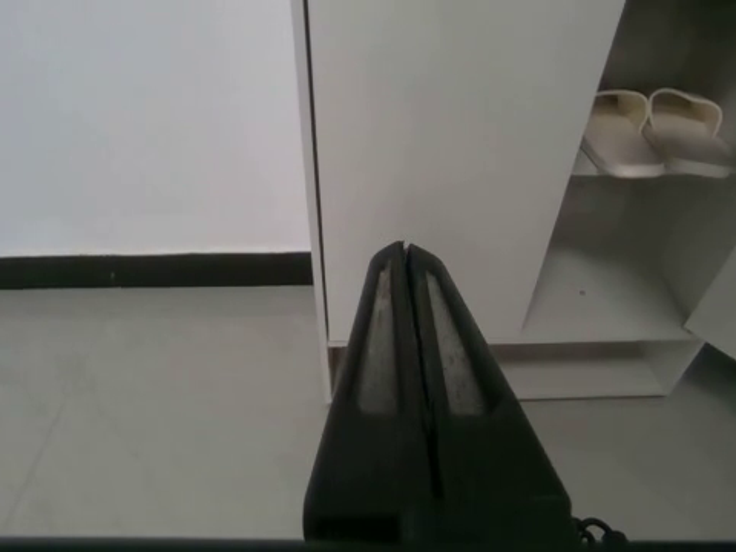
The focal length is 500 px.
| closer: point (28, 209) or point (678, 515) | Point (678, 515) |
| measured depth of point (48, 267) | 777 mm |
| distance from camera to point (74, 151) | 664 mm |
| true distance point (28, 209) to point (48, 267) | 101 mm |
| depth of point (115, 115) | 635 mm |
| depth to point (532, 108) | 389 mm |
